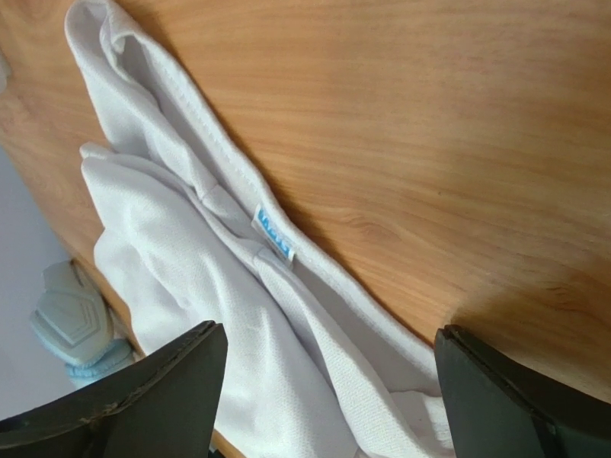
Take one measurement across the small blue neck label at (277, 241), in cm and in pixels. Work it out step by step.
Real size ≈ 2.4 cm
Edges: (255, 213), (293, 261)
Size in pixels = sqrt((293 - 255)^2 + (261 - 213)^2) = 61 px
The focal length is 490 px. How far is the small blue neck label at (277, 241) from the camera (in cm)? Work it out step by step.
Depth = focal length * real size / size in pixels = 490 * 2.4 / 61 = 19.3 cm
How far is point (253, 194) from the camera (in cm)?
18.4
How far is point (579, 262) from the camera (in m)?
0.10
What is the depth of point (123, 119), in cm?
21.4
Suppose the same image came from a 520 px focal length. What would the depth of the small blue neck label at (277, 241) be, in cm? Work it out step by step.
Depth = focal length * real size / size in pixels = 520 * 2.4 / 61 = 20.5 cm
